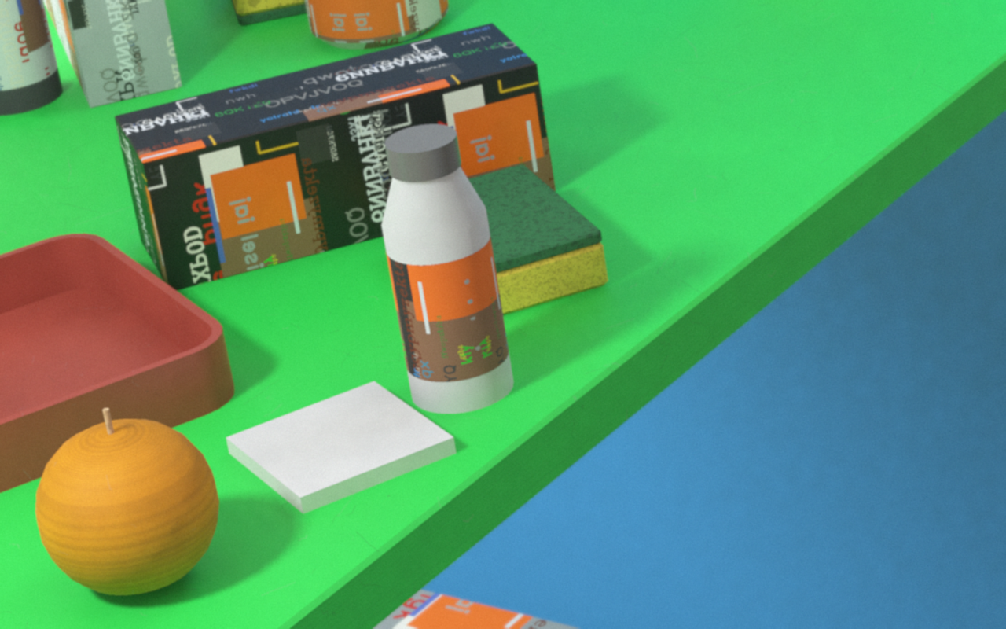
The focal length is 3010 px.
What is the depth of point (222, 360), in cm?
130.2
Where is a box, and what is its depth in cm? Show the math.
Position in the image: (318, 151)
Opposite edges: (134, 206), (542, 105)
Apparent size = √((542 − 134)² + (206 − 105)²) = 420 px
True size ≈ 20.2 cm
Depth = focal length × true size / apparent size = 3010 × 20.2 / 420 = 144.8 cm
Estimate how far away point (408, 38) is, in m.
1.692
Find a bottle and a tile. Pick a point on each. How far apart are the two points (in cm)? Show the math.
Bottle: at (443, 275), depth ≈ 124.0 cm
Tile: at (340, 446), depth ≈ 123.8 cm
Gap across the image ≈ 8.2 cm
Depth gap = 124.0 − 123.8 = 0.2 cm
Straight-line distance = √(gap across the image² + depth gap²) = √(8.2² + 0.2²) = 8.2 cm
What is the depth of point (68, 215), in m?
1.531
